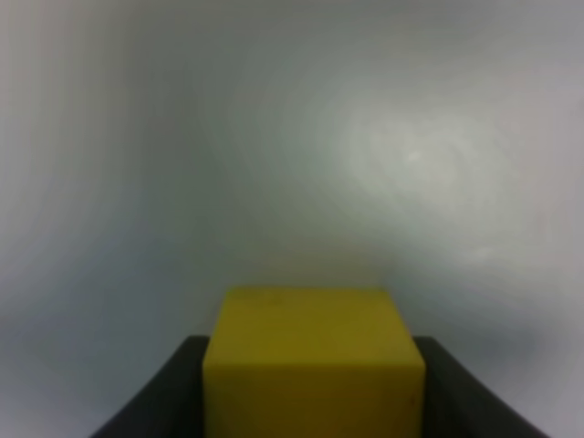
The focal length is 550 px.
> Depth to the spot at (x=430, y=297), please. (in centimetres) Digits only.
14.4
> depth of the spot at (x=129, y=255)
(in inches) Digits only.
5.6
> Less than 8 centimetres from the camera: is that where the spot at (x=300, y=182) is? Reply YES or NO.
NO
